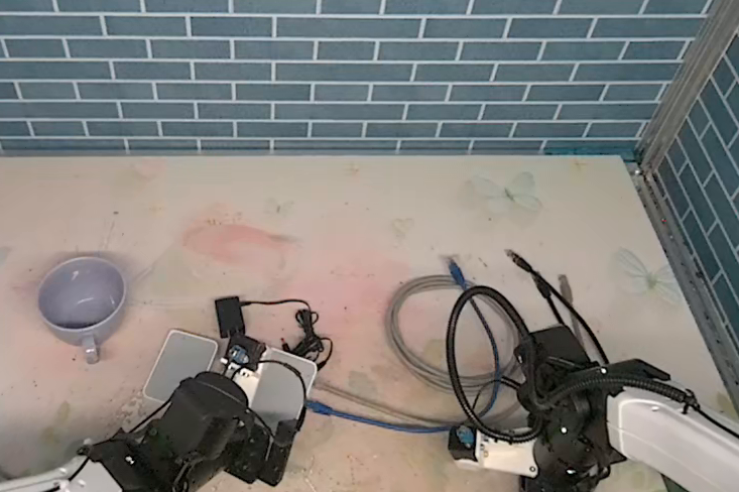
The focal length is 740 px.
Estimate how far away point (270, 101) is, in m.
1.202
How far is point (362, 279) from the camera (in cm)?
108.5
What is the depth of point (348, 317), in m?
1.034
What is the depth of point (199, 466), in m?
0.699
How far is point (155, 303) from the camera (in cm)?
105.7
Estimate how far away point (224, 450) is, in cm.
69.6
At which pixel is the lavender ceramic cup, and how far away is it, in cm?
(82, 299), 103.4 cm
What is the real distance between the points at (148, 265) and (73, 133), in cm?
30.7
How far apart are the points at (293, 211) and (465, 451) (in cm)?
48.5
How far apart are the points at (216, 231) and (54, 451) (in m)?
0.397
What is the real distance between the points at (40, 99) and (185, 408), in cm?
71.4
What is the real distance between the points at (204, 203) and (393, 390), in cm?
41.9
